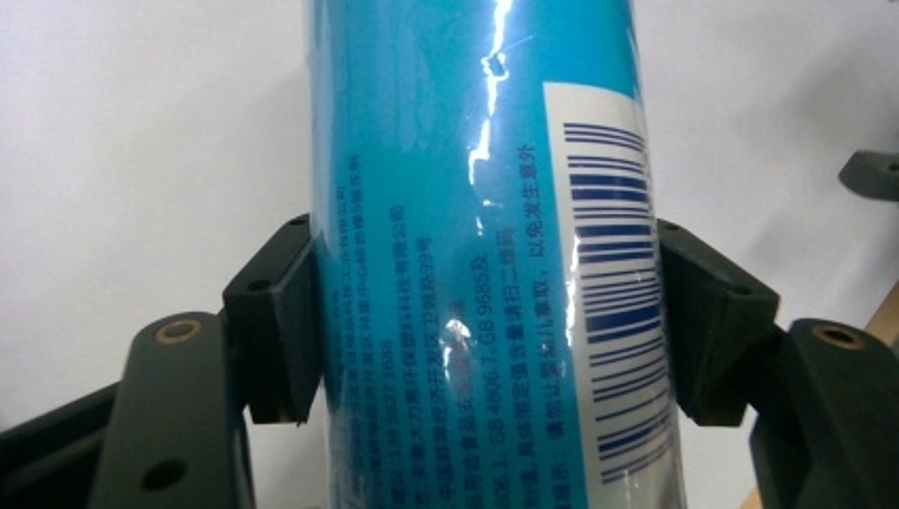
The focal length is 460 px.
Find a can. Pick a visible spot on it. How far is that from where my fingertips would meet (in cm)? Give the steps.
Where the fingertips would meet: pixel (490, 262), depth ~ 11.2 cm
Can: pixel (478, 255), depth ~ 6.7 cm
Ahead = object depth - fingertip depth = 6.7 - 11.2 = -4.5 cm
Right of the fingertips ~ -0.6 cm
Down from the fingertips ~ -0.2 cm
Straight-line distance = sqrt(ahead**2 + right**2 + down**2) = sqrt((-4.5)**2 + (-0.6)**2 + (-0.2)**2) = 4.5 cm
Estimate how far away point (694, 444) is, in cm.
19.2
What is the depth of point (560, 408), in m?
0.066
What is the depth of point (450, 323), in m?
0.067
